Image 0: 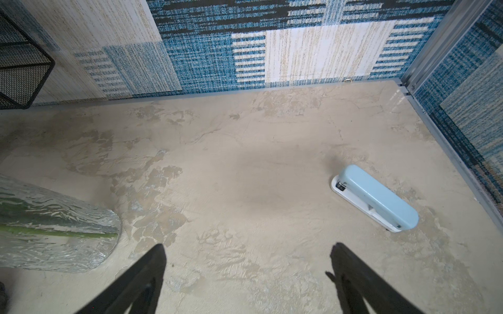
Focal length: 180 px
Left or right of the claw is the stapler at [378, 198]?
right
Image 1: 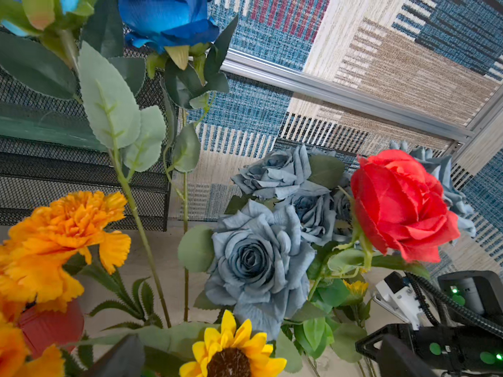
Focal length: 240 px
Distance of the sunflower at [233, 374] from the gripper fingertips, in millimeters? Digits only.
85
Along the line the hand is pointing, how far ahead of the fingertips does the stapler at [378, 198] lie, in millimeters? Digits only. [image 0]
127
